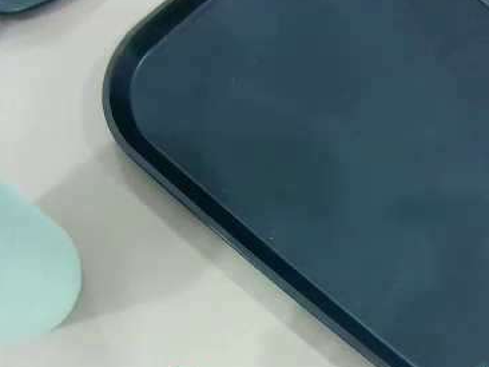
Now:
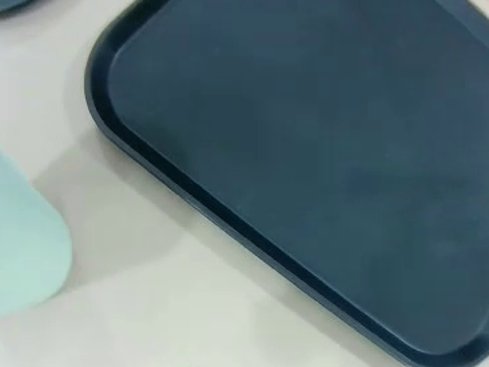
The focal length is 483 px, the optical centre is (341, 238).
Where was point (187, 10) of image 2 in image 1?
[222, 14]
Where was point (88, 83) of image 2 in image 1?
[107, 92]
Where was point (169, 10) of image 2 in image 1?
[201, 14]
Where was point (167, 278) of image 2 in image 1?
[187, 315]
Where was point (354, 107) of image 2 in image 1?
[408, 128]
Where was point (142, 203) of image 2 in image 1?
[162, 229]
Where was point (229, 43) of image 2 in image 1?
[267, 52]
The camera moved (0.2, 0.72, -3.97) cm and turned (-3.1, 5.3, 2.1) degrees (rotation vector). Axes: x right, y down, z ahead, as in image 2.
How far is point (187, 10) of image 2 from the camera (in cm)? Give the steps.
In image 1: (222, 14)
Lens distortion: too large to triangulate
Depth by eye ≈ 29.6 cm
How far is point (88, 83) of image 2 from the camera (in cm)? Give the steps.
In image 1: (107, 92)
Lens distortion: too large to triangulate
Depth by eye ≈ 26.1 cm
